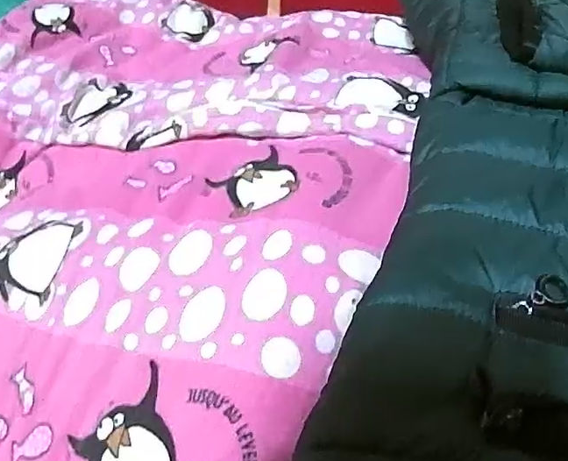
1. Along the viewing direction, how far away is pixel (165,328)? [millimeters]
195 mm
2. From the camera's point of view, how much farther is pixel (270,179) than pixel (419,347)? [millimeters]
103 mm
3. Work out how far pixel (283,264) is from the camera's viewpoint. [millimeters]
202 mm
